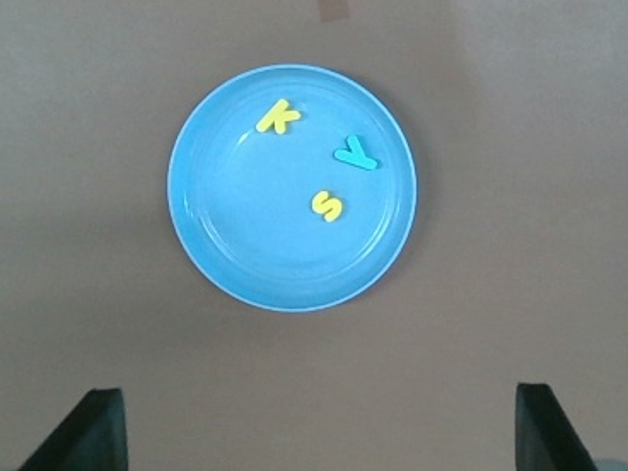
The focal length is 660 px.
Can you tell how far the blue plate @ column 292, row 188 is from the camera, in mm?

542 millimeters

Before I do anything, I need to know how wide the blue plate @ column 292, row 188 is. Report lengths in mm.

198 millimeters

